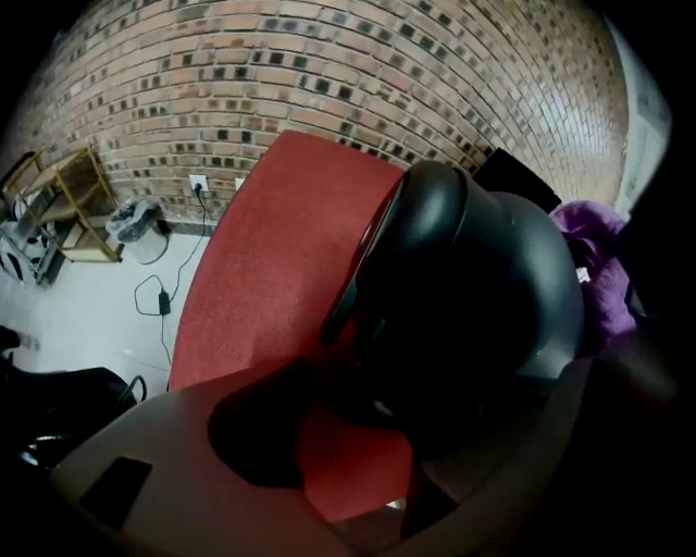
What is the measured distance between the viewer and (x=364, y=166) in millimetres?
308

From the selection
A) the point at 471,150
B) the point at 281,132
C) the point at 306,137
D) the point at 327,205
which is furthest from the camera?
the point at 471,150

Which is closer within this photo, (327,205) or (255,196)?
(255,196)

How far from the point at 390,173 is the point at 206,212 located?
0.939 m

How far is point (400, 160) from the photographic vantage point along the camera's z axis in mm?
604

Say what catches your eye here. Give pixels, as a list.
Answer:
- kettle (479, 271)

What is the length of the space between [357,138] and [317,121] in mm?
165

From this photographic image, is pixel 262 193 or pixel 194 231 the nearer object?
pixel 262 193

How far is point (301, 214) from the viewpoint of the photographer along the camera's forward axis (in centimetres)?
16.6

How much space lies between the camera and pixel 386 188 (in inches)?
11.14

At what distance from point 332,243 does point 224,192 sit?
0.819m

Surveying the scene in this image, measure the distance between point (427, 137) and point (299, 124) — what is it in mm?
506

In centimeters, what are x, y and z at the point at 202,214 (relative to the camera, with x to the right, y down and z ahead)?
(-77.5, -32.1, 71.8)

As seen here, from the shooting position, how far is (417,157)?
0.588 m

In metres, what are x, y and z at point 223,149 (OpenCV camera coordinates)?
(-0.480, -0.499, 0.479)

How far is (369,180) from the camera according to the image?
0.275 metres

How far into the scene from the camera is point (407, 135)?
0.509 metres

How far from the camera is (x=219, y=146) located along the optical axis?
0.461 m
